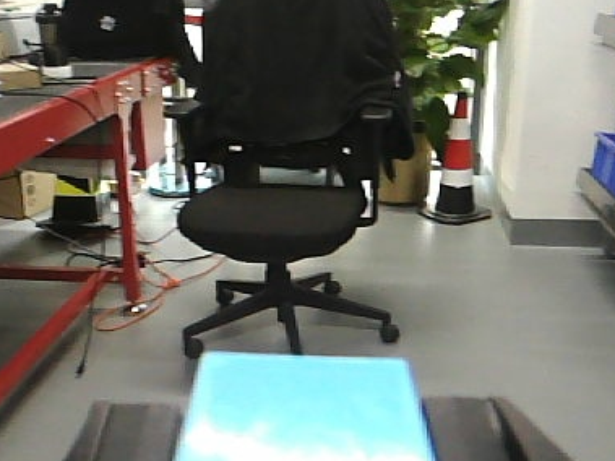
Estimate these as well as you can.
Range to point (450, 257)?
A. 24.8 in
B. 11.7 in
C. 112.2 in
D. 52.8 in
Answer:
C
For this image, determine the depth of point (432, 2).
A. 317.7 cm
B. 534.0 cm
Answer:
A
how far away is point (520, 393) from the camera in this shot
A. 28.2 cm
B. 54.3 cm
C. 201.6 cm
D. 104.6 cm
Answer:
C
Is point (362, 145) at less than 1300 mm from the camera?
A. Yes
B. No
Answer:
B
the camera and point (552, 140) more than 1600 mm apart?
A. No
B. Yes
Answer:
B
